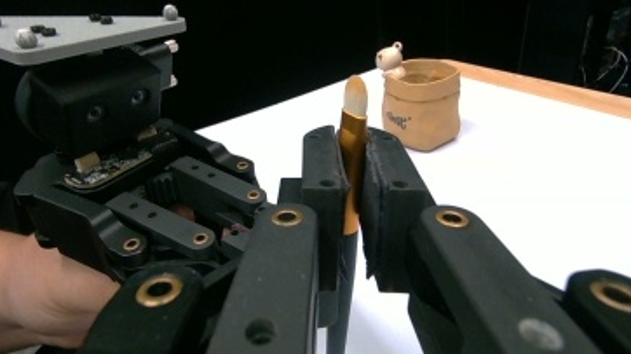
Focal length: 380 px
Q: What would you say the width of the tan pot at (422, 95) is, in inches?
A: Approx. 3.0 in
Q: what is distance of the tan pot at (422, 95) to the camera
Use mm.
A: Approx. 372 mm
